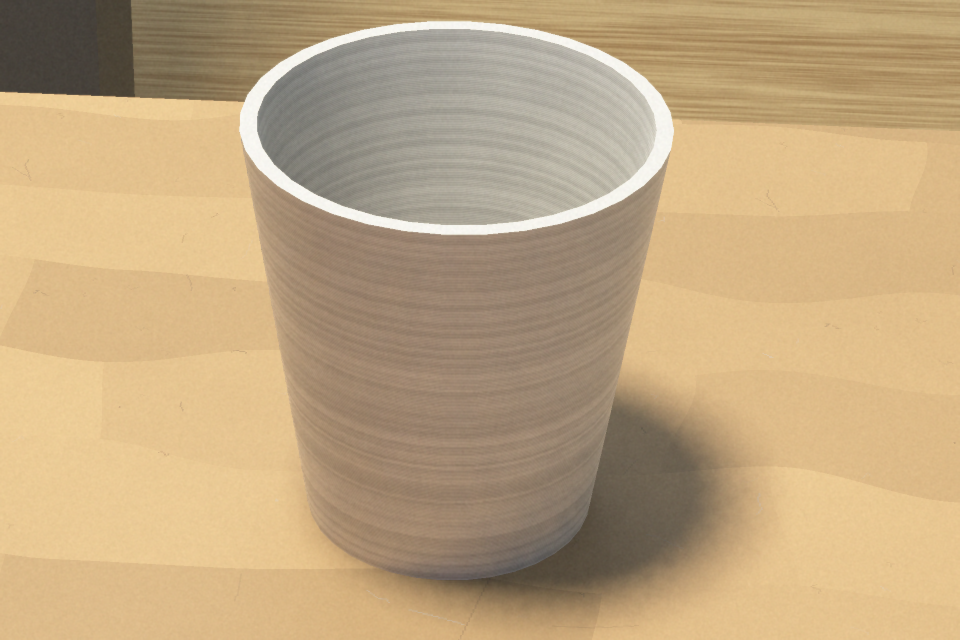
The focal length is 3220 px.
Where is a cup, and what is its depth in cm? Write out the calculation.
Location: (453, 324)
Endpoints: (436, 21), (536, 563)
Size in the image = √((536 - 436)² + (563 - 21)²) = 551 px
Actual size ≈ 10.2 cm
Distance = focal length × actual size / size in the image = 3220 × 10.2 / 551 = 59.6 cm
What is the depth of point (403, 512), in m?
0.577
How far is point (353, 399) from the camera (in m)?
0.564
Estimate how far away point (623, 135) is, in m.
0.583
